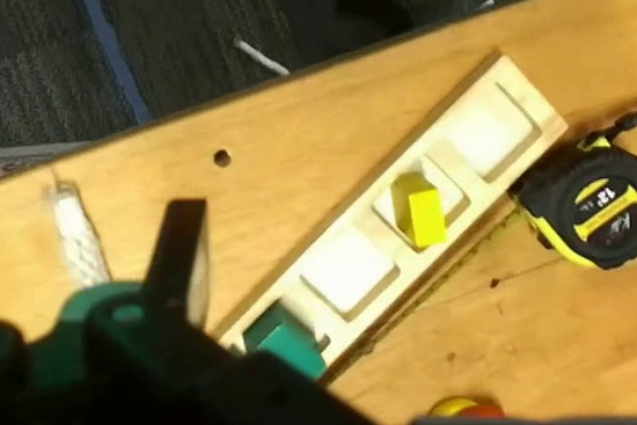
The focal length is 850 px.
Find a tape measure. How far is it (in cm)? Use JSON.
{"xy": [592, 199], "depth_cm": 43.0}
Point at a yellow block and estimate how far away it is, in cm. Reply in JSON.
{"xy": [417, 197], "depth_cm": 41.5}
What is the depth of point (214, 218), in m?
0.435
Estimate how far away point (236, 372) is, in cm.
9.5
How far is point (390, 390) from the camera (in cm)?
46.0
